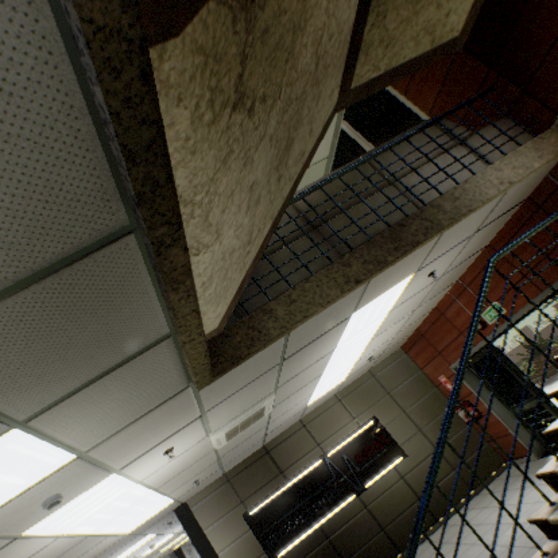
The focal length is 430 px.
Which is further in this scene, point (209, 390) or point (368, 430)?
point (368, 430)

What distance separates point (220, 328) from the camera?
140 inches

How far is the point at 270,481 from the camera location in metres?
8.43

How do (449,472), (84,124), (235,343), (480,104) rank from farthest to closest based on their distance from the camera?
(449,472) > (480,104) > (235,343) > (84,124)

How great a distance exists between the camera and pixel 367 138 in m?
8.28

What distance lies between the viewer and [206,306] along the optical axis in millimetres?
3054

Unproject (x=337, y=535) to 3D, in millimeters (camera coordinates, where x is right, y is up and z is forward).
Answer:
(1148, -5071, 8008)

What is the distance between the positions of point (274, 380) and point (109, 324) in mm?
3246

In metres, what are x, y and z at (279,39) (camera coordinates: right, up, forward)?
(-0.01, 1.26, 2.51)

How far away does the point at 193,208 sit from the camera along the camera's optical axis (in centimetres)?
220

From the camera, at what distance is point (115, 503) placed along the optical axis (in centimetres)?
473

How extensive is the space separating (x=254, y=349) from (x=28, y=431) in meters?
1.73

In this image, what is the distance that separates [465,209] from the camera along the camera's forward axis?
174 inches

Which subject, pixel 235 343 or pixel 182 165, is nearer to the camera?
pixel 182 165

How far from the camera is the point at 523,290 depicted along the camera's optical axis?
6.78 metres

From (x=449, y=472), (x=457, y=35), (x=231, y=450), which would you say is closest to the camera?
(x=457, y=35)

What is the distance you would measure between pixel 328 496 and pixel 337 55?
7.63m

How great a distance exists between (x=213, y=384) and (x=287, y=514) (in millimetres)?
5712

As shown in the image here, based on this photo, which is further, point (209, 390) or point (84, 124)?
point (209, 390)

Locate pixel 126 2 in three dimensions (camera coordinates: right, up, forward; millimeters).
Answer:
(-354, 621, 1050)

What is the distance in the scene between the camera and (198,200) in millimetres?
2182

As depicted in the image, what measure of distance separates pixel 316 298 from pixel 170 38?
2555mm

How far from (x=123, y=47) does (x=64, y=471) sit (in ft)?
10.1
